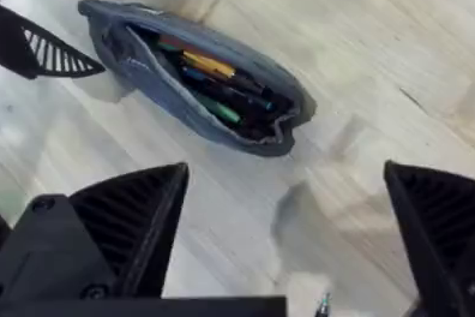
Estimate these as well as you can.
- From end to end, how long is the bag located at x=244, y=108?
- 8.8 inches.
